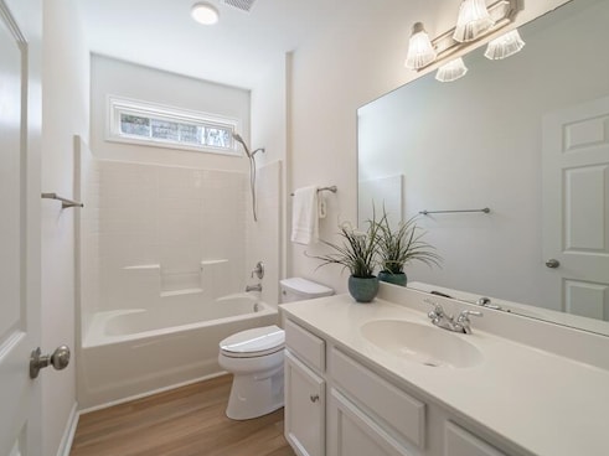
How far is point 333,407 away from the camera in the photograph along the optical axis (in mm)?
1132

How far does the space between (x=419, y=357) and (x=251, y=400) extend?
1145mm

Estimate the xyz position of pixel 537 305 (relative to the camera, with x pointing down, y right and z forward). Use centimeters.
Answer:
(28, 85, 108)

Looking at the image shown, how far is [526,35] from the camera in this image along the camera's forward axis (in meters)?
1.06

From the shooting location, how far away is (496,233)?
1199 mm

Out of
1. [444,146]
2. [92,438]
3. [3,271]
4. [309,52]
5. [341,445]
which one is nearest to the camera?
[3,271]

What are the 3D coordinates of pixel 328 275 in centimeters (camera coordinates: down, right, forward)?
(33, 16, 204)

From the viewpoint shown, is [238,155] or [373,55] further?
[238,155]

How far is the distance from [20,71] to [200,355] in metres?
2.08

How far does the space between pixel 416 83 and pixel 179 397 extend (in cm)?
246

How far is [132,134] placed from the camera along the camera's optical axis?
2639 mm

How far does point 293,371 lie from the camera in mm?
1380

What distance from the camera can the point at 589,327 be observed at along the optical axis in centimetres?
95

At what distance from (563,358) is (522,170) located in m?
0.66

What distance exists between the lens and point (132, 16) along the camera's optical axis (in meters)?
1.91

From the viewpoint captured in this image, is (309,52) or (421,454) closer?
(421,454)

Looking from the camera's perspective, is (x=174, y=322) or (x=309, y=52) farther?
(x=174, y=322)

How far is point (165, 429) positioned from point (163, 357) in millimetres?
484

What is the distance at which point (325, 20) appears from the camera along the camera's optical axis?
1964 mm

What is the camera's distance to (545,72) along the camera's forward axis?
104 centimetres

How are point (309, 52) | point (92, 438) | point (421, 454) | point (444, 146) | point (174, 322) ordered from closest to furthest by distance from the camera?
point (421, 454) → point (444, 146) → point (92, 438) → point (309, 52) → point (174, 322)

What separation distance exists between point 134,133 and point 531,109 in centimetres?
297

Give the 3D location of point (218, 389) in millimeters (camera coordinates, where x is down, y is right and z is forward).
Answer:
(1160, -620, 2105)
